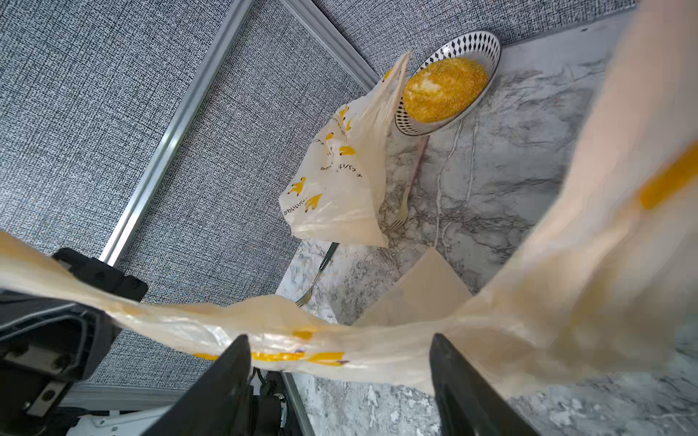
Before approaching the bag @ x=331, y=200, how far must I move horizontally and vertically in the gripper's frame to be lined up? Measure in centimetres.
left 2 / down 9
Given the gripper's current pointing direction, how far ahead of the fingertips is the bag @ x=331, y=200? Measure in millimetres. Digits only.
341
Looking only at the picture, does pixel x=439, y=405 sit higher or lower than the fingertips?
lower
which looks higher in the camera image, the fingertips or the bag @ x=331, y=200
the bag @ x=331, y=200
